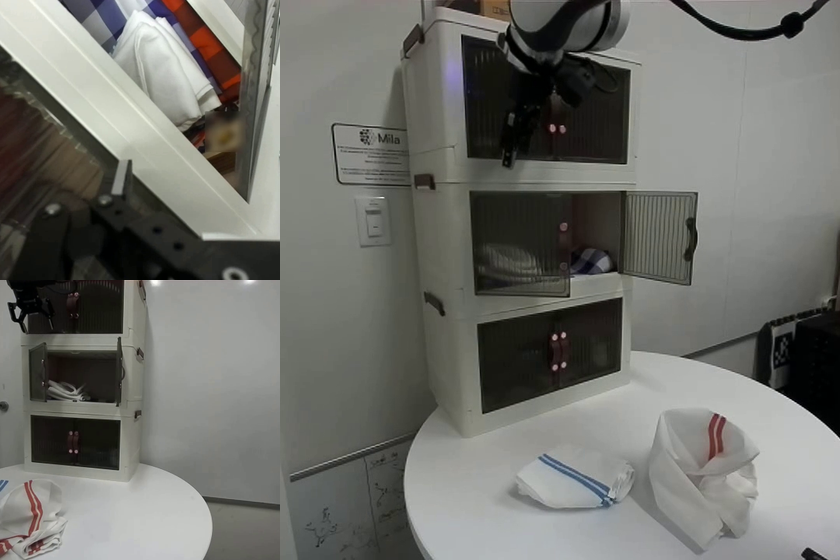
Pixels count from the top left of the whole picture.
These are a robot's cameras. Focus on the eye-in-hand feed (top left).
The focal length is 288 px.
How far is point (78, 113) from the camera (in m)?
0.17
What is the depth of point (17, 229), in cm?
13.3
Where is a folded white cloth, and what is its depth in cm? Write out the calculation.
Pixel: (163, 67)
Edge pixels: (126, 22), (197, 118)
Span in the image = √((197 − 126)² + (118 − 22)²) = 119 px
Actual span ≈ 16.5 cm
Distance = focal length × actual span / span in the image = 288 × 16.5 / 119 = 39.9 cm
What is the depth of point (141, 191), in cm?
18.0
